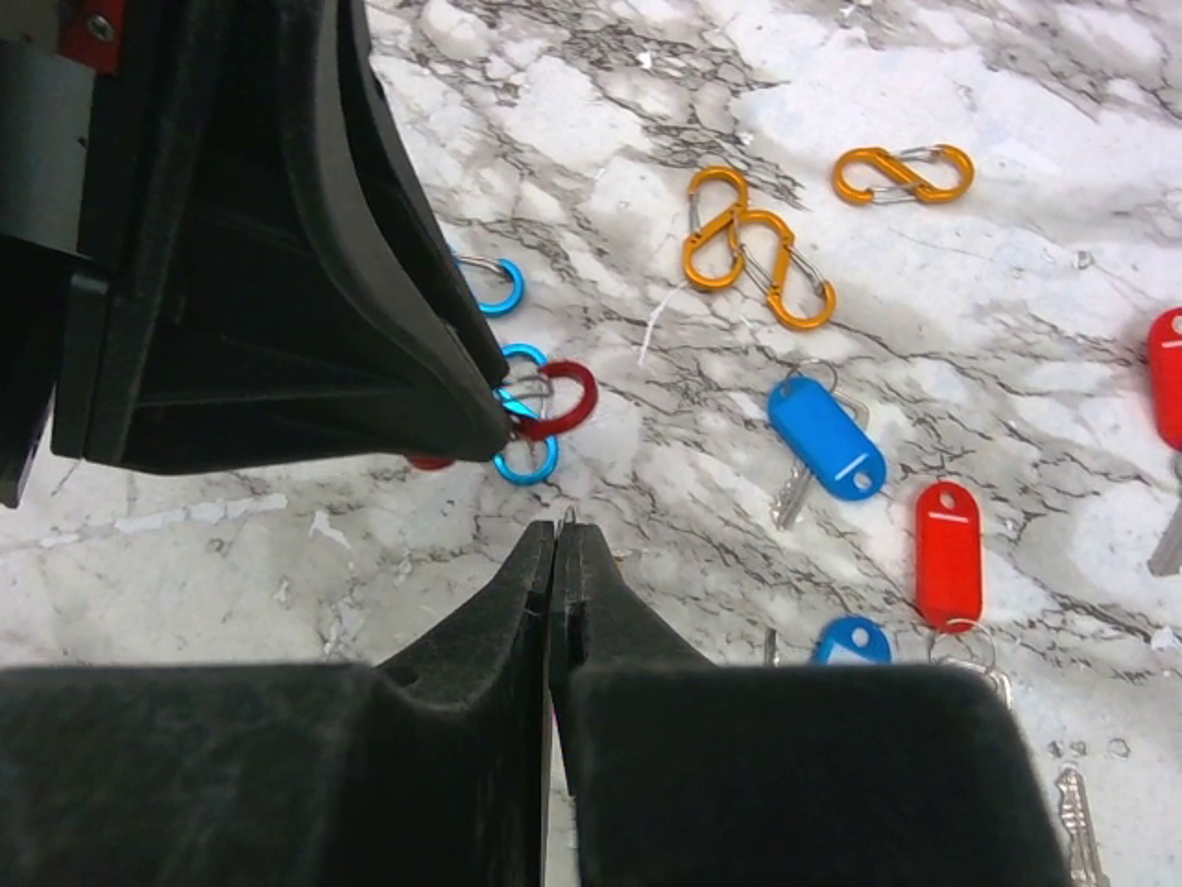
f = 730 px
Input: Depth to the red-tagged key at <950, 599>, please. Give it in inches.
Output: 9.0 in or so.
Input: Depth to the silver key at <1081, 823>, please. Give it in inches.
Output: 8.4 in or so.
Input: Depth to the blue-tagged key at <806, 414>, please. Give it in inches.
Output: 9.7 in or so.
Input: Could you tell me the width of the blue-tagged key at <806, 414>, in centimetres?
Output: Probably around 2.3 cm.
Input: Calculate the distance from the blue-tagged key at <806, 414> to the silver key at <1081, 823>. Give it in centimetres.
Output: I'd say 14.6 cm.
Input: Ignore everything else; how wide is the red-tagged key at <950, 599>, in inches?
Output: Around 0.8 in across.
